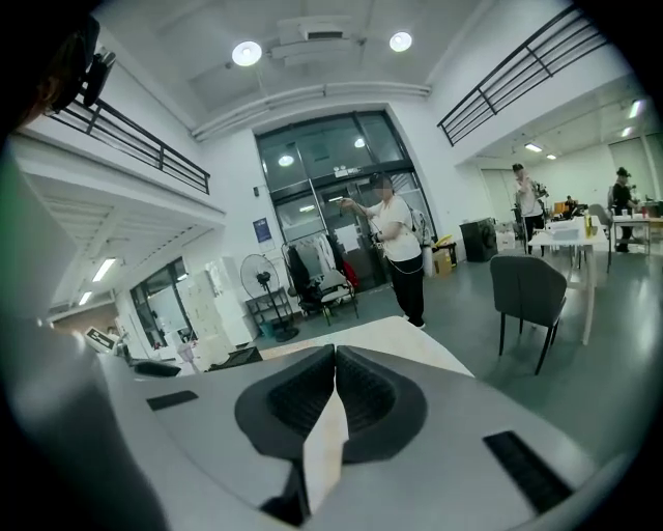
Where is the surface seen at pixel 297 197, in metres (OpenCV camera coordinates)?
(-0.843, -1.606, 3.248)

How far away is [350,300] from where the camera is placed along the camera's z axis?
3.153m

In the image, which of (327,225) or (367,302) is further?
(327,225)

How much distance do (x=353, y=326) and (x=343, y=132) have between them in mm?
4470

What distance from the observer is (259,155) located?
309.6 centimetres

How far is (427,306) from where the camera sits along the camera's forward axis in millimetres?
2011

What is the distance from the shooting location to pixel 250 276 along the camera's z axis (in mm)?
2381

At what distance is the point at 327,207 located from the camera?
3346 mm

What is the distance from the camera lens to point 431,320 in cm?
167.3

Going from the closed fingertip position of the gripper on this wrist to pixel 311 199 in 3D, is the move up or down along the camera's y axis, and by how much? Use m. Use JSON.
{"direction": "up", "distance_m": 1.614}

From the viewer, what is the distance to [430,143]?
10.062ft

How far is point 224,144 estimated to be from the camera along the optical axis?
2.668 metres

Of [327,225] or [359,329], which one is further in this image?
[327,225]

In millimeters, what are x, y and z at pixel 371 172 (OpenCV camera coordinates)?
(834, -2287, 3301)

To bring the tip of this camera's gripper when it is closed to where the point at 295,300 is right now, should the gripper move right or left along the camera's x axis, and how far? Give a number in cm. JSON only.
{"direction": "left", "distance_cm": 82.4}

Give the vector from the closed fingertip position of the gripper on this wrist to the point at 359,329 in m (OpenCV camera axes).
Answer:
(0.109, 0.199, 0.533)

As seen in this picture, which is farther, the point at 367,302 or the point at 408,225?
the point at 367,302

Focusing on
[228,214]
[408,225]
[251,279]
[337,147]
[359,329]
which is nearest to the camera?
[359,329]

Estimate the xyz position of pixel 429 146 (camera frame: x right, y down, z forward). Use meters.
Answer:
(2.410, -3.180, 3.076)

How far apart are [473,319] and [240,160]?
491.7 centimetres

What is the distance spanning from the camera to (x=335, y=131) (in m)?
3.237

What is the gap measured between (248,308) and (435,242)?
4627mm

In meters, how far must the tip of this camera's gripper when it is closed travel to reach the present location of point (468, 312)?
2.146

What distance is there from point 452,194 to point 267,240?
178.12 inches

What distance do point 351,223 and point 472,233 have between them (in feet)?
8.724

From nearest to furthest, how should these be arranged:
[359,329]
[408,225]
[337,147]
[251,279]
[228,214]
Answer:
[359,329] < [408,225] < [251,279] < [228,214] < [337,147]

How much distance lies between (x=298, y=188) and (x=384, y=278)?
2.843m
